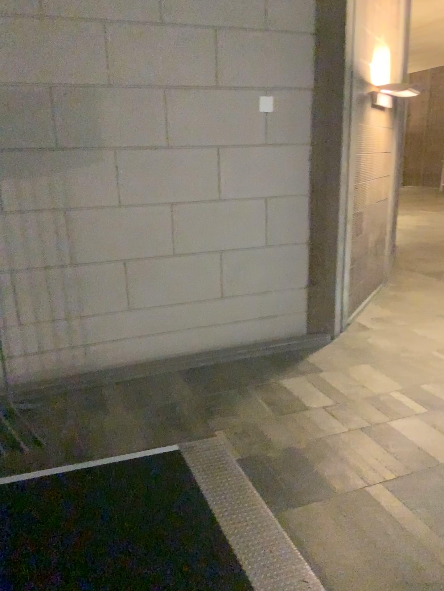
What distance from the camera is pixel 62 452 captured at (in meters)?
2.70

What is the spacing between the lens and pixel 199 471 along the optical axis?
252cm

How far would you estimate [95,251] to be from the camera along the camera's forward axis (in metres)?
3.58

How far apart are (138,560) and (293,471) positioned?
36.3 inches

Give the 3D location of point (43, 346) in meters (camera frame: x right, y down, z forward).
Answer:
(-1.30, 0.42, 3.60)

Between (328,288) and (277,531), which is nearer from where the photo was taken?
(277,531)

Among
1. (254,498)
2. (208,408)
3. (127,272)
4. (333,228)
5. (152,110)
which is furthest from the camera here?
(333,228)

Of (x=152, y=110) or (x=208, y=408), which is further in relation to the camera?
(x=152, y=110)

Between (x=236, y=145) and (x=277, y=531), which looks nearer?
(x=277, y=531)

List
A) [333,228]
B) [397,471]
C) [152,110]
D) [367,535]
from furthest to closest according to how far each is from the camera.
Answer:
[333,228]
[152,110]
[397,471]
[367,535]

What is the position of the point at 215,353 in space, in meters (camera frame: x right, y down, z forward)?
(-0.05, 0.53, 4.04)

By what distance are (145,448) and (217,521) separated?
0.72 metres

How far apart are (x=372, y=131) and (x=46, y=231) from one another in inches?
130

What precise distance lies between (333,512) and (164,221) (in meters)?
2.32

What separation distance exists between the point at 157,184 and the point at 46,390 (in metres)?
1.67

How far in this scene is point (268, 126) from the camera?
3820 millimetres

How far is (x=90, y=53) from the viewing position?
3.24 meters

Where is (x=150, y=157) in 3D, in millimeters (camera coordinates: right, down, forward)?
(-511, -956, 3549)

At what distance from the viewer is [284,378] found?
141 inches

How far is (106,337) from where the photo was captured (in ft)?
12.4

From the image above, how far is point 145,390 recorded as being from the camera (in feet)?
11.4

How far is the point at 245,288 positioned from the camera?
4.10 metres

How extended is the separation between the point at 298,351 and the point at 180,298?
3.52 feet
